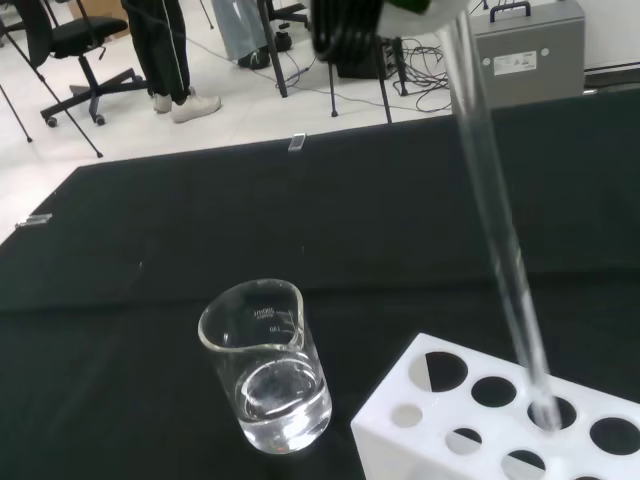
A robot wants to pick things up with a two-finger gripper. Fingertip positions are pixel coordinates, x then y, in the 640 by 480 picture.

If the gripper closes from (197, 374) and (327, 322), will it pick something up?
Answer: Yes

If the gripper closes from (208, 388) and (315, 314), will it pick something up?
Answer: Yes

